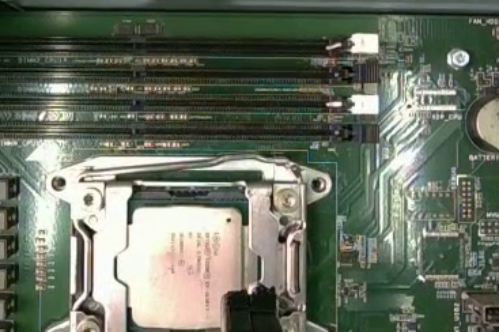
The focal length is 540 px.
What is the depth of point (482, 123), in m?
0.192
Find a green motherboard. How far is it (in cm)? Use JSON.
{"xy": [443, 227], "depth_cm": 19.6}
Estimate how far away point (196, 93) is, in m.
0.195
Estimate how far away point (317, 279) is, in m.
0.195
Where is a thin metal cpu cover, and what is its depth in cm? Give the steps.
Location: (162, 263)
Edge pixels: (72, 260), (305, 262)
Size in pixels = sqrt((305 - 72)^2 + (262 - 260)^2) = 233 px
True size: about 8.2 cm
Distance = focal length * true size / size in pixels = 540 * 8.2 / 233 = 19.0 cm
